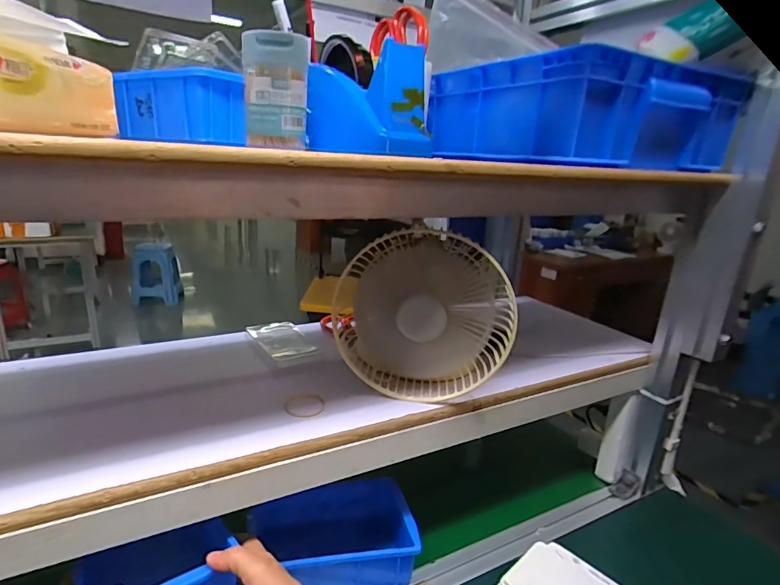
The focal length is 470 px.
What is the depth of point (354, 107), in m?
0.484
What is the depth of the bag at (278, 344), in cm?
67.8
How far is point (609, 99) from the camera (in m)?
0.561
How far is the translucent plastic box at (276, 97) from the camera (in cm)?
35.0
